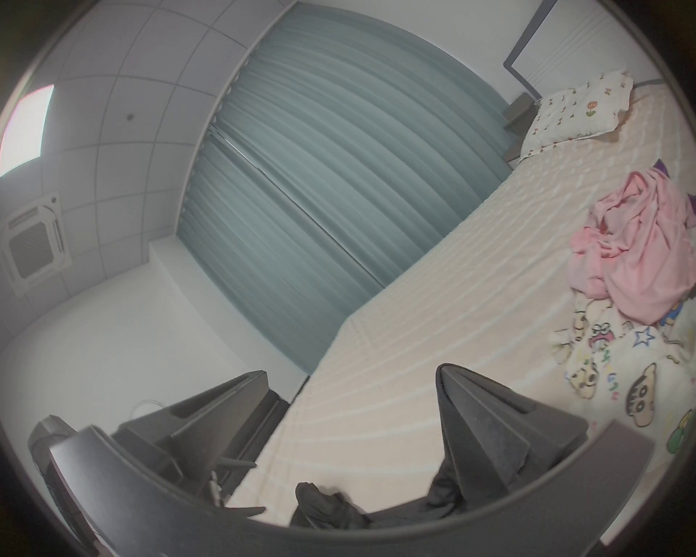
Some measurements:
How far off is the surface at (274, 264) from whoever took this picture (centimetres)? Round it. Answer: 184 centimetres.
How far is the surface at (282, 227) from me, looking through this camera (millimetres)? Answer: 1644 millimetres.
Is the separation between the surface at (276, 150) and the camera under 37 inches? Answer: No.
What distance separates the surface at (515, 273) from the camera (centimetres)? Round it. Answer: 33 centimetres.
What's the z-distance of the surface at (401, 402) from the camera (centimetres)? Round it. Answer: 34 centimetres.
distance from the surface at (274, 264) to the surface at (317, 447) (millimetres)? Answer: 1691 millimetres.
